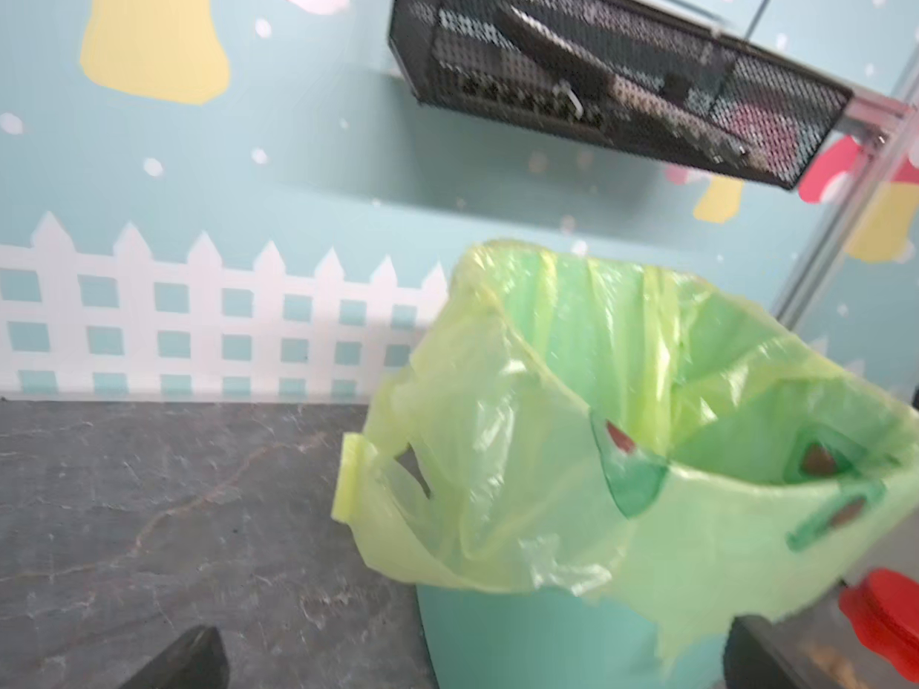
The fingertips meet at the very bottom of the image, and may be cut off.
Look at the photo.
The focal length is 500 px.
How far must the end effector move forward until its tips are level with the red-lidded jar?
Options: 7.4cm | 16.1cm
16.1cm
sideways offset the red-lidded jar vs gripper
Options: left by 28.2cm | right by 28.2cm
right by 28.2cm
